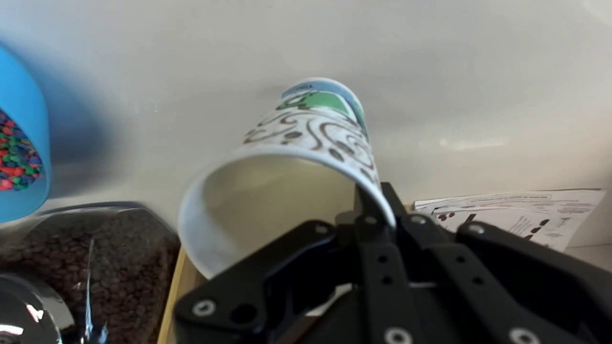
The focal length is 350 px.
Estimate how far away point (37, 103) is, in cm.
24.6
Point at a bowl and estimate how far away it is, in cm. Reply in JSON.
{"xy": [31, 101], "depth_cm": 23.8}
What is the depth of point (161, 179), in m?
0.347
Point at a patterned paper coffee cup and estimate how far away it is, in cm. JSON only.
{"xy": [313, 126], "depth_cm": 14.2}
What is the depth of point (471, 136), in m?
0.319
